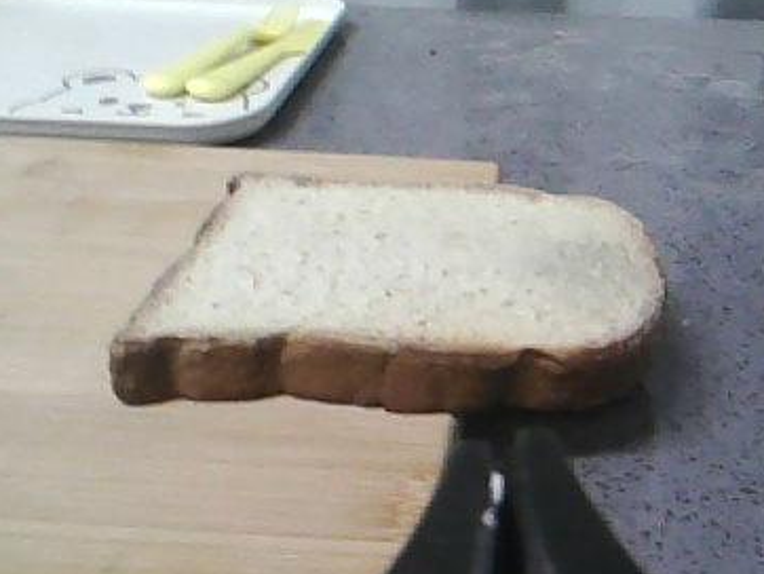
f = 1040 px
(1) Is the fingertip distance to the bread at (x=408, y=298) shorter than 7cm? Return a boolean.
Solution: false
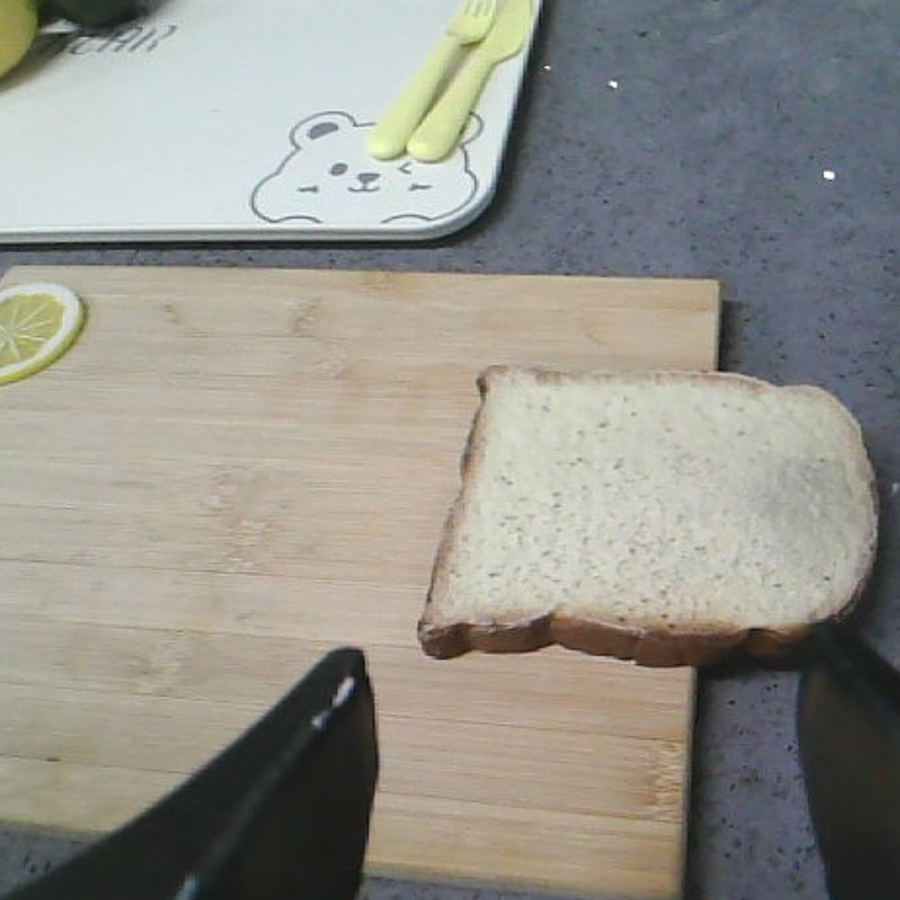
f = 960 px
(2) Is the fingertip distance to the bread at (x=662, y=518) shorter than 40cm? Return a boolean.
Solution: true
